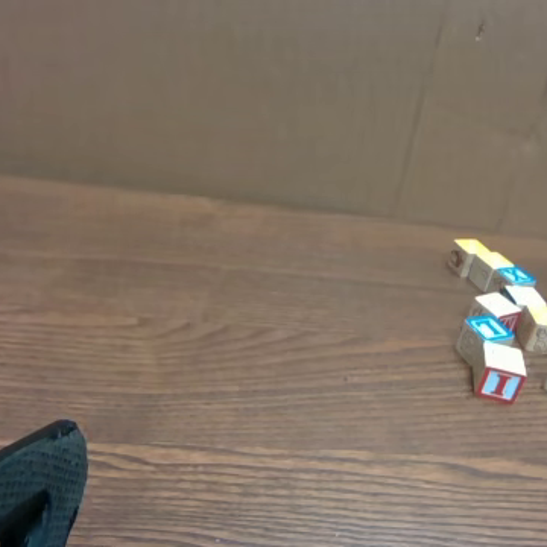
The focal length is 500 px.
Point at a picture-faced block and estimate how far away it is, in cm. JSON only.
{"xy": [543, 328], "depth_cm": 41.6}
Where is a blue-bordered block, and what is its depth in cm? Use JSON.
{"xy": [515, 275], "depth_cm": 48.4}
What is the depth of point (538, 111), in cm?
58.6
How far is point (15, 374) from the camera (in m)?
0.314
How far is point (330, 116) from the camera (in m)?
0.570
